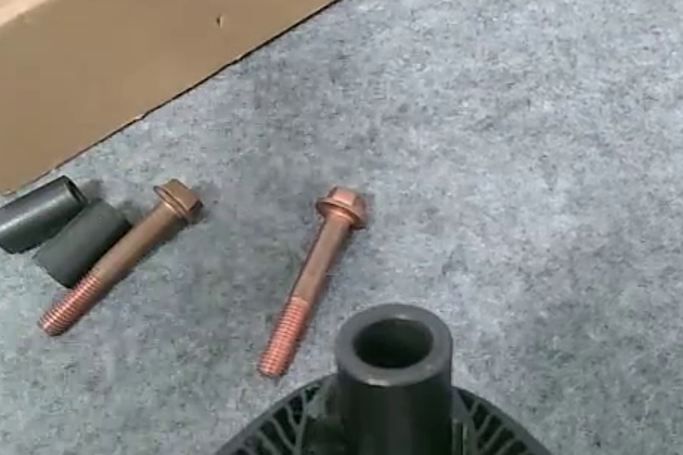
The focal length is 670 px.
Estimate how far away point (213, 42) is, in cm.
29.2
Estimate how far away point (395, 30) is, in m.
0.309
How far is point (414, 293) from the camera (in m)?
0.253
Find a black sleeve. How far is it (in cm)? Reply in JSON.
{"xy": [392, 408], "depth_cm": 10.9}
